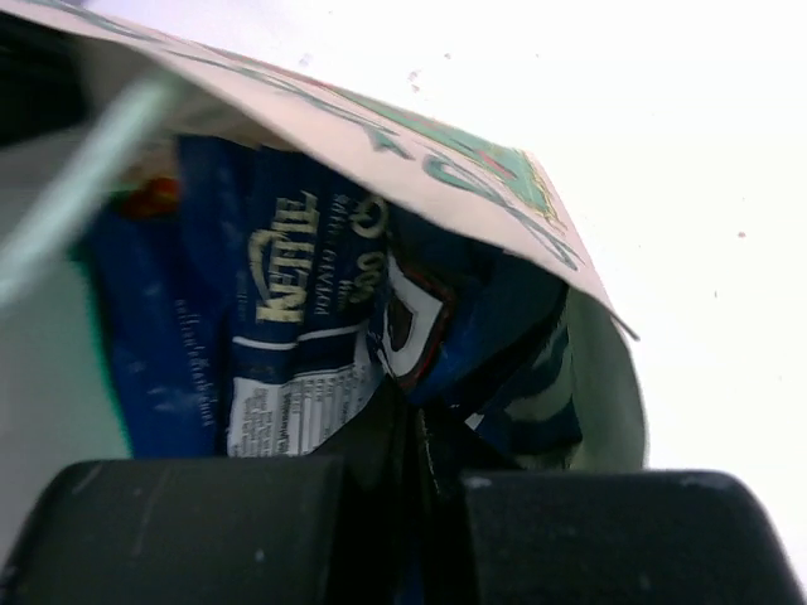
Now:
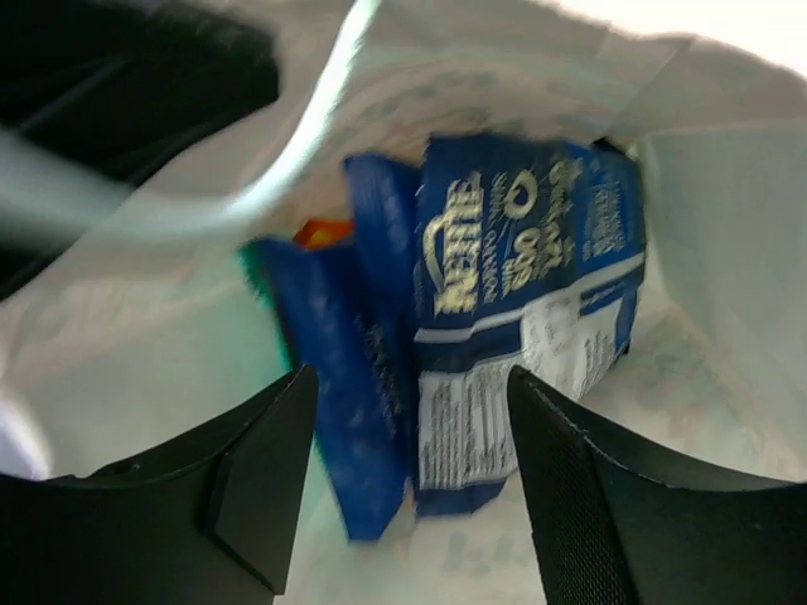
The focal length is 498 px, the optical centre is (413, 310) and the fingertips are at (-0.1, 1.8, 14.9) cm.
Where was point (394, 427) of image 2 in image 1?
[208, 416]
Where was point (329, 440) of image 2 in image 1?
[136, 420]
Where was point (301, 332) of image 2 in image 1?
[116, 306]
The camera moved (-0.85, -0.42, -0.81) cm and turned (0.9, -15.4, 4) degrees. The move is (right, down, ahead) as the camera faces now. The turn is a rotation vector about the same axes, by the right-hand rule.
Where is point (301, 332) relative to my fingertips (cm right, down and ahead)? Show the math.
Same point in image 1: (116, 306)
Lens distortion: too large to triangulate
Depth ≈ 18.1 cm
Right of the camera = (x - centre x) × depth / focal length = (301 - 413) × 18.1 / 498 = -4.1 cm
Down from the camera = (y - centre y) × depth / focal length = (332 - 310) × 18.1 / 498 = 0.8 cm
Offset = (right, down, depth) - fingertips = (-4.1, 0.8, 18.1) - (-0.1, 1.8, 14.9) = (-4.0, -1.0, 3.2) cm
Is that point where the fingertips would close? no
